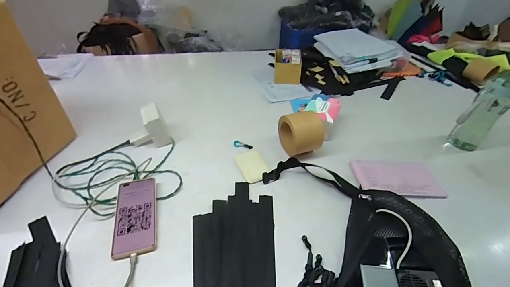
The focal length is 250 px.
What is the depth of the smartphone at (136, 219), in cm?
50.3
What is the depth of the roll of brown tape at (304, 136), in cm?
63.9
